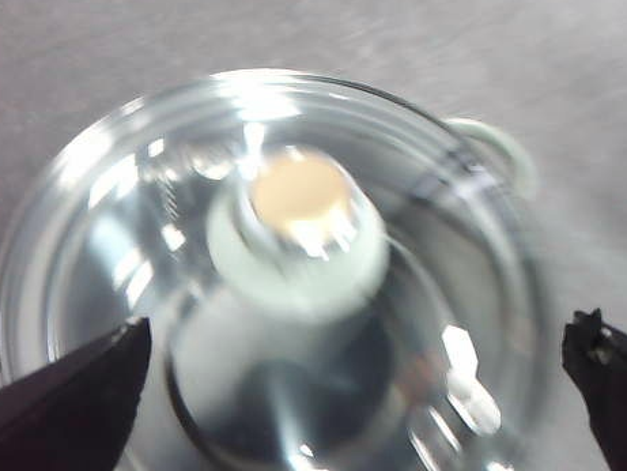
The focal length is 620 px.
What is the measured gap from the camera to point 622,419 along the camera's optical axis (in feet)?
0.35

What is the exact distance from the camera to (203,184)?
32.4 centimetres

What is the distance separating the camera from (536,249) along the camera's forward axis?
0.30 meters

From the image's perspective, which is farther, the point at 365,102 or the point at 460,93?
the point at 460,93

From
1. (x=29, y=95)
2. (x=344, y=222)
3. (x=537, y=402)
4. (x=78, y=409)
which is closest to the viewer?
(x=78, y=409)

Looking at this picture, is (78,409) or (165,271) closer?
(78,409)

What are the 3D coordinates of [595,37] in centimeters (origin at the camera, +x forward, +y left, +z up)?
(60.6, -28.7, 20.2)

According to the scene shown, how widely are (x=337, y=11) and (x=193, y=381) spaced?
0.39 metres

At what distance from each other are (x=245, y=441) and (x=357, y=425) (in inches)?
2.40

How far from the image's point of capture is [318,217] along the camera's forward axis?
9.15 inches

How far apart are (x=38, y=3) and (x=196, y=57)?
0.497 feet

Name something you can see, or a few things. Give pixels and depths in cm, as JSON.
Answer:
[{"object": "knob", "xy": [299, 225], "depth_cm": 23.0}, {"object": "lid", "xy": [271, 293], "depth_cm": 24.5}]

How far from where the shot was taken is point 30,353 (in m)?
0.26

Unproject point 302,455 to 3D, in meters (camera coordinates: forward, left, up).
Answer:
(0.338, 0.005, -0.117)

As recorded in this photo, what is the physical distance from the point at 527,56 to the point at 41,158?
437 millimetres

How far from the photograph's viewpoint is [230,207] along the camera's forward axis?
253 millimetres

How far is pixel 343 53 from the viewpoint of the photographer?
561mm

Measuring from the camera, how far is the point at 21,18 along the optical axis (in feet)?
1.80
